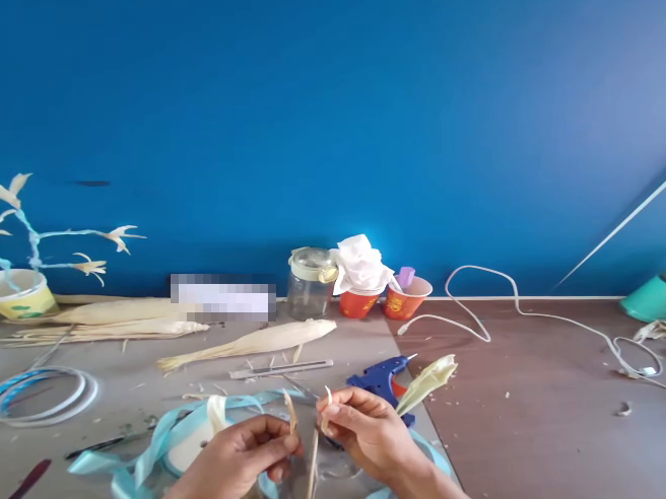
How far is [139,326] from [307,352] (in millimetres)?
244

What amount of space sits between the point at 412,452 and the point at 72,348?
458mm

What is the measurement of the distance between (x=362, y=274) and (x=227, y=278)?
0.748 ft

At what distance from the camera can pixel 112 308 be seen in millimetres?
472

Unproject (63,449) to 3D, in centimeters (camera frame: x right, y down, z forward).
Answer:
(-27.4, 26.8, 29.5)

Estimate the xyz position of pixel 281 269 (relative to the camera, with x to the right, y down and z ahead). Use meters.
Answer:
(-0.087, 0.048, 0.554)

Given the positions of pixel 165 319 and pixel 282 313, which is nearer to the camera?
pixel 165 319

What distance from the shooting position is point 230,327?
49.6 cm

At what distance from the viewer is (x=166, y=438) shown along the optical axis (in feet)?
0.980

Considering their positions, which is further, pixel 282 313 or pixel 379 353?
pixel 282 313

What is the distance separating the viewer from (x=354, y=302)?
0.519 m

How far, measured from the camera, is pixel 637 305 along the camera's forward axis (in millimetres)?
639

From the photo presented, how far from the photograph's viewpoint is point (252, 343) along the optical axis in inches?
17.27

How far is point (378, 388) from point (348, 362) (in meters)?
0.072

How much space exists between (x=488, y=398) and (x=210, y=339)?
16.41 inches

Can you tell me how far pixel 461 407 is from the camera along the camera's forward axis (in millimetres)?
386

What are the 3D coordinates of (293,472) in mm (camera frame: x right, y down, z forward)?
(-42, 305, 287)

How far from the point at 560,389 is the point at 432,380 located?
0.695 feet

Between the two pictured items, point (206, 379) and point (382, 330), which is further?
point (382, 330)

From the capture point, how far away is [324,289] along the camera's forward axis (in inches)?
19.91

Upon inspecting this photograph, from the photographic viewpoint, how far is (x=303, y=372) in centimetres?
41.7
